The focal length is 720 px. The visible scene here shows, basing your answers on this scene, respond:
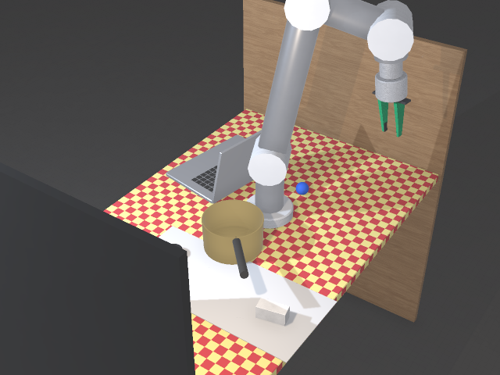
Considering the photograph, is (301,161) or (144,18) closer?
(301,161)

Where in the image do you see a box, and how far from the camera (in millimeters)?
[272,312], 1759 millimeters

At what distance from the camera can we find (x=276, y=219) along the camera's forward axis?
206.3cm

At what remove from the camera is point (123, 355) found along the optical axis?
138.7 cm

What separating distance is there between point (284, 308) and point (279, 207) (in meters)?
0.397

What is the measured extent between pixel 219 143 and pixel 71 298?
3.760 feet

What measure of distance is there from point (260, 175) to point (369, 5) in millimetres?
546

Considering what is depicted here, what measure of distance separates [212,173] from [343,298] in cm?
84.1

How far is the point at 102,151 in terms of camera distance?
363.5cm

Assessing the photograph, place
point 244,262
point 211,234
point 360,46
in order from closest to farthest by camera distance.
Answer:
1. point 244,262
2. point 211,234
3. point 360,46

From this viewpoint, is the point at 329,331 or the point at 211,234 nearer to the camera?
the point at 211,234

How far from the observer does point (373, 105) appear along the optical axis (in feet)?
7.610

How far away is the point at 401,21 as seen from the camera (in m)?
1.670

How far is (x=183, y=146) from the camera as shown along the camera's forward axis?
3.676 metres

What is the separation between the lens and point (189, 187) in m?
2.228

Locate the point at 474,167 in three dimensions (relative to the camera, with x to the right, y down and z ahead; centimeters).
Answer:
(109.4, -9.7, 351.8)

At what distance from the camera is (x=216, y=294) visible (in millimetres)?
1859

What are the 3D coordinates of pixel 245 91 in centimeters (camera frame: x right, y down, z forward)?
(-1.6, -34.8, 260.7)
